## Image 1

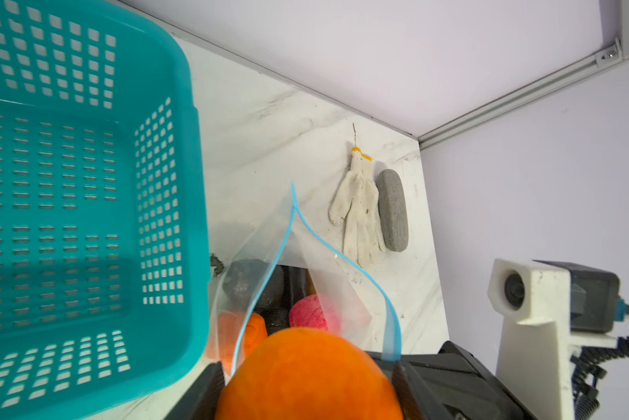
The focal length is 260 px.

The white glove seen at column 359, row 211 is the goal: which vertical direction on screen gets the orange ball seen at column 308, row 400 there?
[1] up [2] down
1
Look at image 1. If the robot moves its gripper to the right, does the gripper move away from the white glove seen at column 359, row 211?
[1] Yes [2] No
2
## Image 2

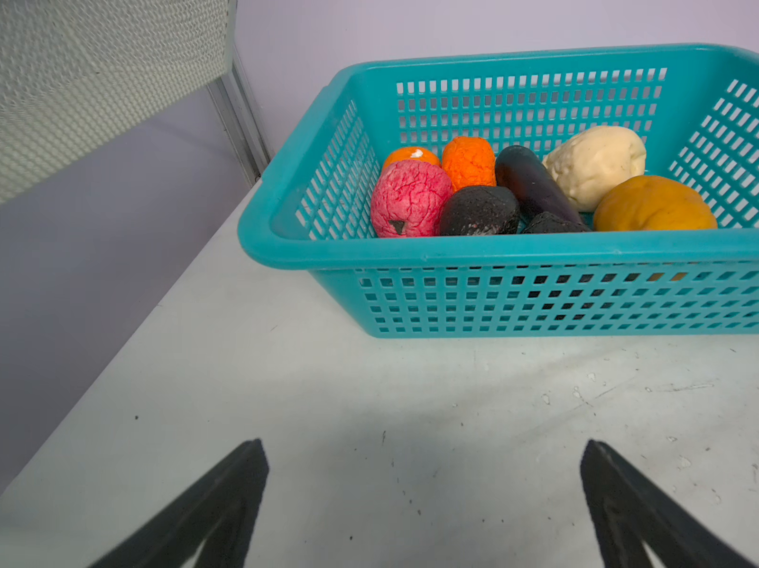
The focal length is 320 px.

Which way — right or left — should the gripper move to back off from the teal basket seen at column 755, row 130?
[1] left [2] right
1
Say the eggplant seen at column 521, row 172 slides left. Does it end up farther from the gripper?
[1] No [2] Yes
1
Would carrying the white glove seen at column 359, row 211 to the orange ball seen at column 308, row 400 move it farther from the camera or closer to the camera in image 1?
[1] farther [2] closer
2
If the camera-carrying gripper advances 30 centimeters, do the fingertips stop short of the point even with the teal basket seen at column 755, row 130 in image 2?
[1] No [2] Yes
1
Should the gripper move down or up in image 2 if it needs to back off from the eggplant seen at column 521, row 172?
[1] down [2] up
1
